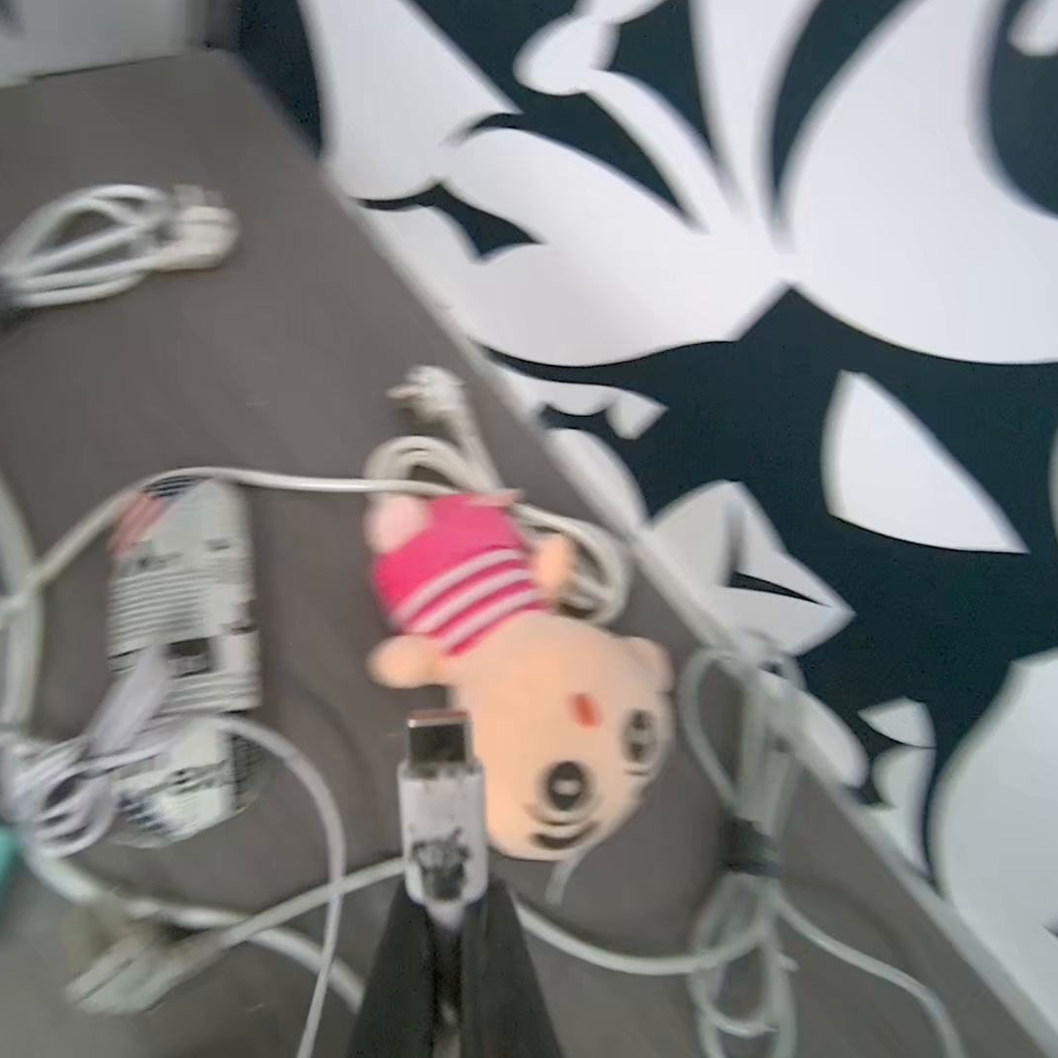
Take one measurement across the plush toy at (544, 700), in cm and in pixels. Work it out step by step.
Physical span ≈ 17.6 cm
Edges: (400, 496), (627, 816)
Apparent span = √((627 − 400)² + (816 − 496)²) = 392 px
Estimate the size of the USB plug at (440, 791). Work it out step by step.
Physical span ≈ 2.5 cm
Edges: (435, 716), (450, 931)
Apparent span = √((450 − 435)² + (931 − 716)²) = 216 px
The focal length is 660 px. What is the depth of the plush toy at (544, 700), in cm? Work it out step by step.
Distance from the camera = focal length × physical span / apparent span = 660 × 17.6 / 392 = 29.6 cm
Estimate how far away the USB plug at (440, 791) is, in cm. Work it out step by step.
Distance from the camera = focal length × physical span / apparent span = 660 × 2.5 / 216 = 7.6 cm
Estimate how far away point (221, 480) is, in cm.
32.9
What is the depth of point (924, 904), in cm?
41.2
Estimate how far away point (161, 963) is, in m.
0.251
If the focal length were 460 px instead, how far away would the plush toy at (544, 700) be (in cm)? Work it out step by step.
Distance from the camera = focal length × physical span / apparent span = 460 × 17.6 / 392 = 20.7 cm
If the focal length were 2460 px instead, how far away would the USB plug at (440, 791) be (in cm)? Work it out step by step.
Distance from the camera = focal length × physical span / apparent span = 2460 × 2.5 / 216 = 28.5 cm
